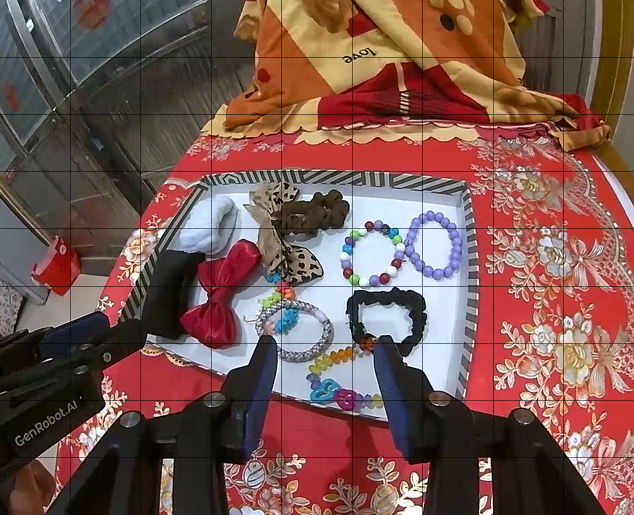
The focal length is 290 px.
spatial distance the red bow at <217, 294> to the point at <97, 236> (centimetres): 179.7
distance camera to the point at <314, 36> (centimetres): 40.8
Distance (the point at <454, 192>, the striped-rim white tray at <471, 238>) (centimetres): 6.9
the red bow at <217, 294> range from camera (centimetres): 25.8
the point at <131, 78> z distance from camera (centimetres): 65.0
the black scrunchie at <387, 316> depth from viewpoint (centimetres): 23.2
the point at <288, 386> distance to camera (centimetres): 21.6
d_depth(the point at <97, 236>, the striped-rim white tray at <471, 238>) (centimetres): 124.2
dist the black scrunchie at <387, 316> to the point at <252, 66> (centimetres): 70.6
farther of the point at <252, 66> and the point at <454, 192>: point at <252, 66>
